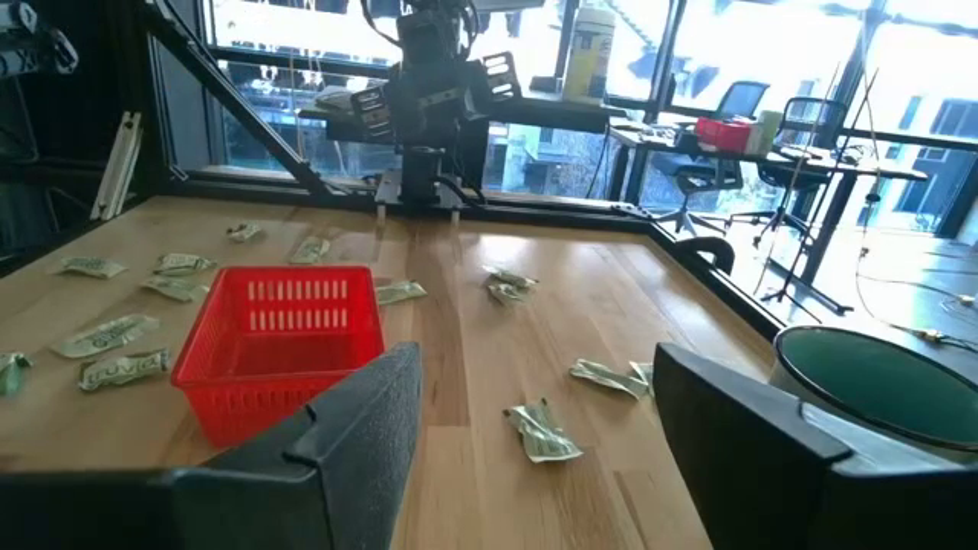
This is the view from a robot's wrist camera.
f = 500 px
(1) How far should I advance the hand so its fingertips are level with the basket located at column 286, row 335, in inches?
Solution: About 10.4 in.
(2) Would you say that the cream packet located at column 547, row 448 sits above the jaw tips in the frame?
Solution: No.
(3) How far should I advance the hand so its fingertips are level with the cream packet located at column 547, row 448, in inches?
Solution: About 6.7 in.
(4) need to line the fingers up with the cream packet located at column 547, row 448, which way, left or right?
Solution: Right.
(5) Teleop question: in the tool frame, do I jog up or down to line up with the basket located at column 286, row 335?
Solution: Down.
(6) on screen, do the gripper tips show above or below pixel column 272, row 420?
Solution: Above.
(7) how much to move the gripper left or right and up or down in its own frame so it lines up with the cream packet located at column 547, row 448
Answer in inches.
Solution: Right: 0.9 in; down: 6.4 in.
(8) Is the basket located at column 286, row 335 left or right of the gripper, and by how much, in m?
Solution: Left: 0.180 m.
